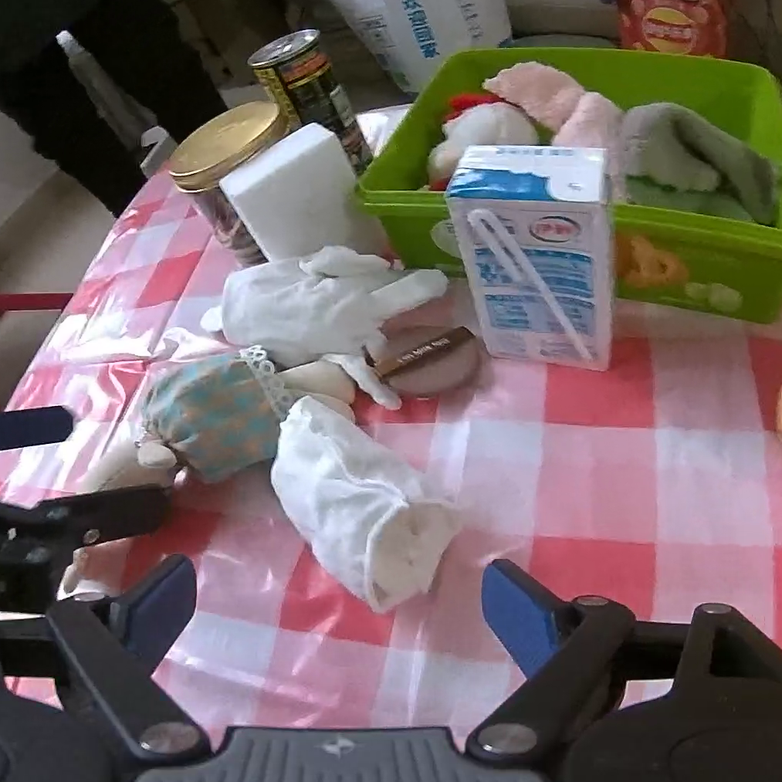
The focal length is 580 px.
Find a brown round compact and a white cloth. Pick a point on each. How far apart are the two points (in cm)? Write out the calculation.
Brown round compact: pixel (424, 360), depth ~ 28.9 cm
White cloth: pixel (373, 523), depth ~ 21.3 cm
Offset across the image ~ 7.7 cm
Depth offset = 28.9 - 21.3 = 7.6 cm
Distance = sqrt(offset across the image**2 + depth offset**2) = sqrt(7.7**2 + 7.6**2) = 10.8 cm
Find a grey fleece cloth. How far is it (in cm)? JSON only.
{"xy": [678, 160], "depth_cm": 25.2}
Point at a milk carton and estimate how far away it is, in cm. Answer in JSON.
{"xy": [532, 220], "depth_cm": 20.3}
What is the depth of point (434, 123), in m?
0.349
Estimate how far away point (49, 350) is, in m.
0.483
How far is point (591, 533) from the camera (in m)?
0.222
